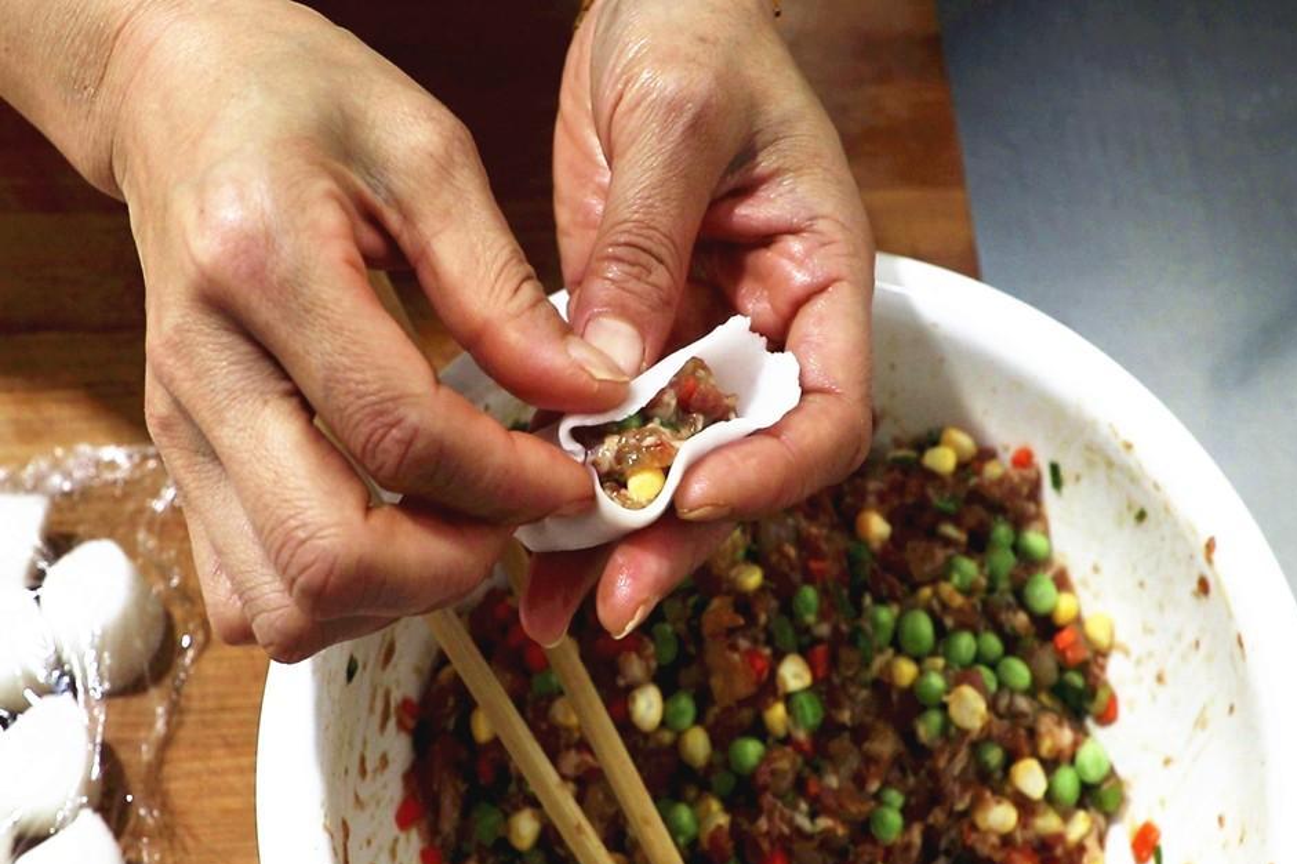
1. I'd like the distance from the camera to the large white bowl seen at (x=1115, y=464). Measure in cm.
About 44.8 centimetres
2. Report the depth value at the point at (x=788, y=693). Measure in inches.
About 18.5 inches
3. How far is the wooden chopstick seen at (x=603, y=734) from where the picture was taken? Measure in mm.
About 414 millimetres
